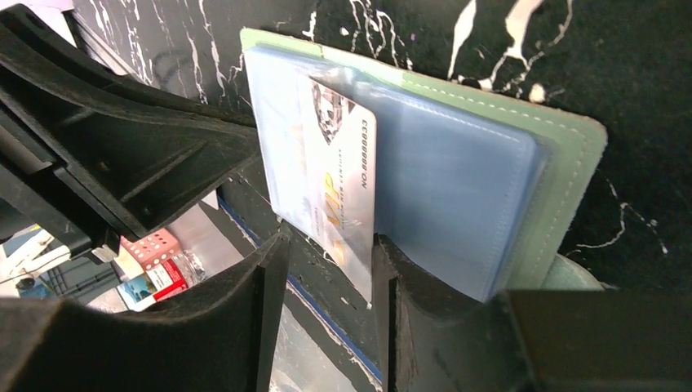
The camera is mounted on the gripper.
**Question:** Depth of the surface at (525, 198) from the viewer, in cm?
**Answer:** Approximately 9.6 centimeters.

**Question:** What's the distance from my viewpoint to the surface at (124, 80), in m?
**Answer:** Approximately 0.172 meters.

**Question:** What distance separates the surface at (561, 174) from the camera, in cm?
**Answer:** Approximately 9.0 centimeters.

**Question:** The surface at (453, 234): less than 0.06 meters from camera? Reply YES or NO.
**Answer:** NO.

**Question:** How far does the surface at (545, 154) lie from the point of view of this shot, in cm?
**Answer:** Approximately 9.0 centimeters.

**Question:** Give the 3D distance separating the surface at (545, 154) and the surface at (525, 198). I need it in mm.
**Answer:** Approximately 13 millimeters.

